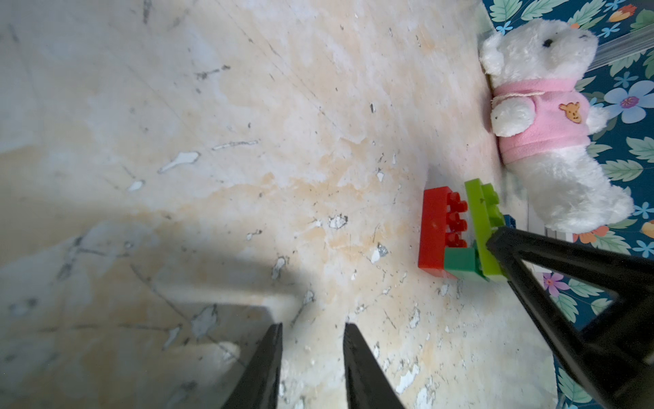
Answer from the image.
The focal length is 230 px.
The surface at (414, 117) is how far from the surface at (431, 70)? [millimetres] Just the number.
78
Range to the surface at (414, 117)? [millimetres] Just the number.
204
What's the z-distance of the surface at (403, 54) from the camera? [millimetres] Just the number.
204
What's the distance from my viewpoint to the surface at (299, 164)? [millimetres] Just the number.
117
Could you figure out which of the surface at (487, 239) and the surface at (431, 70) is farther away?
surface at (431, 70)
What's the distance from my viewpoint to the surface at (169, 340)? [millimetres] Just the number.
76
